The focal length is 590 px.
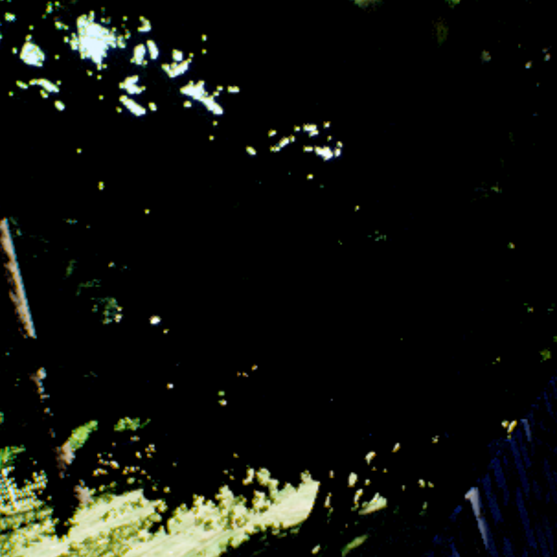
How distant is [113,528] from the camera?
10.8 m

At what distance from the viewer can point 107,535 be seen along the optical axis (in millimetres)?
10299

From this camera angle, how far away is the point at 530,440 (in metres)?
3.14

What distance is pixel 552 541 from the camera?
2916mm

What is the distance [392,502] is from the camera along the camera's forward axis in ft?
11.1

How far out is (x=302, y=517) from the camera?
24.5 feet

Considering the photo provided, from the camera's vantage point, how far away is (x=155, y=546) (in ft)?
28.2

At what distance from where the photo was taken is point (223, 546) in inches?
289

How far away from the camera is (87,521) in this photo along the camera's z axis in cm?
1297
